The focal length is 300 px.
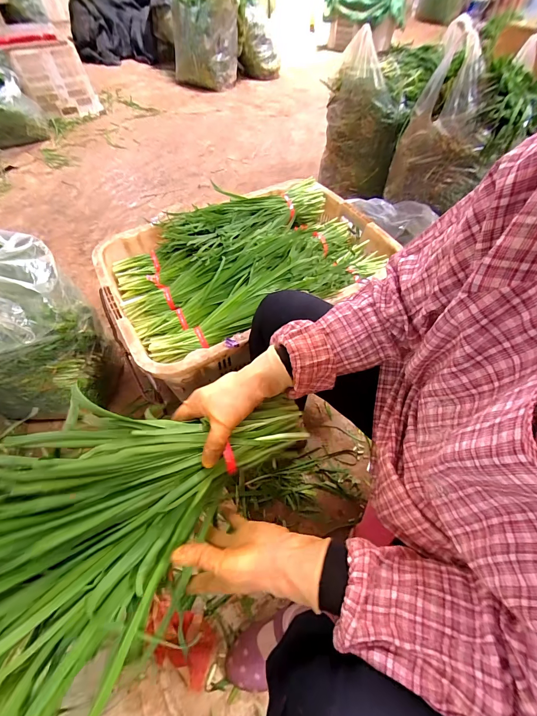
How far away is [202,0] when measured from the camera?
1827 mm

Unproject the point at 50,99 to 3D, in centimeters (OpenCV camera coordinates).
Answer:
(-132.2, -156.8, 180.8)

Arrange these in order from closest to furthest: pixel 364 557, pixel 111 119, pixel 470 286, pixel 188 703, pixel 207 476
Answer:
pixel 470 286, pixel 364 557, pixel 207 476, pixel 188 703, pixel 111 119

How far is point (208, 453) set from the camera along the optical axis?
357 millimetres

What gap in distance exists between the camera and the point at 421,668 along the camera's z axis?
10.27 inches

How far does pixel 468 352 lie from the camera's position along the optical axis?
250mm

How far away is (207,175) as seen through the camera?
159.5 centimetres

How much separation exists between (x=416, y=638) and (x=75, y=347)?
2.577 ft

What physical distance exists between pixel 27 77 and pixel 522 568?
2.72m

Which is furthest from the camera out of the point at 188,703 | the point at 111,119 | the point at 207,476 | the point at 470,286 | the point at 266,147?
the point at 111,119

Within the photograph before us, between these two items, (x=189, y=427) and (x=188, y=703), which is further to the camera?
(x=188, y=703)

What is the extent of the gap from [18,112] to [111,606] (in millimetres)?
2285

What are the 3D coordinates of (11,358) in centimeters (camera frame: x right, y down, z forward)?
(-54.2, 0.0, 62.8)

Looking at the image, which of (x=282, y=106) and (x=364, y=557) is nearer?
(x=364, y=557)

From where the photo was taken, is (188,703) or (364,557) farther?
(188,703)

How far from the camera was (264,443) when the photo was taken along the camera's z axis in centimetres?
39.6

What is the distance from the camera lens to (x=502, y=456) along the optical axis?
180 mm

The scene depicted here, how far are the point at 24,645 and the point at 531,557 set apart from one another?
42.6 centimetres

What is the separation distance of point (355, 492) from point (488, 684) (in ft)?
1.75

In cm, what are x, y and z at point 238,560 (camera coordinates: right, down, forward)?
(-3.2, 21.7, 32.0)

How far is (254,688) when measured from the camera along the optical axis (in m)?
0.55

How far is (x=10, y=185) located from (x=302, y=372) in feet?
6.28

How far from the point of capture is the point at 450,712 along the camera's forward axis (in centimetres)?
24.4
